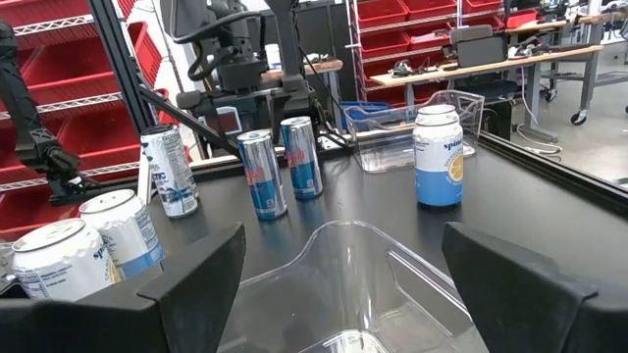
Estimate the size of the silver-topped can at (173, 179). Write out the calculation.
Actual size ≈ 16.9 cm
Edge pixels: (156, 126), (185, 215)
Apparent size = √((185 - 156)² + (215 - 126)²) = 94 px
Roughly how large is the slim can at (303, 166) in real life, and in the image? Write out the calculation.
Actual size ≈ 14.2 cm
Edge pixels: (295, 118), (309, 198)
Apparent size = √((309 - 295)² + (198 - 118)²) = 81 px
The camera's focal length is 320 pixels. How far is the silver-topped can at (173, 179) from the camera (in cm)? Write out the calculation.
Distance from the camera = focal length · actual size / apparent size = 320 · 16.9 / 94 = 57.5 cm
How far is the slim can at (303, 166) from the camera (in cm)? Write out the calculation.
Distance from the camera = focal length · actual size / apparent size = 320 · 14.2 / 81 = 56.1 cm
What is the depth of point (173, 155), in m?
0.571
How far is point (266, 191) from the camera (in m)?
0.509
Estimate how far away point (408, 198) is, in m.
0.510
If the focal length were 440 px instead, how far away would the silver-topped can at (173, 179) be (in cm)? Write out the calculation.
Distance from the camera = focal length · actual size / apparent size = 440 · 16.9 / 94 = 79.1 cm
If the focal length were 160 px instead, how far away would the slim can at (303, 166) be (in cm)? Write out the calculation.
Distance from the camera = focal length · actual size / apparent size = 160 · 14.2 / 81 = 28.0 cm
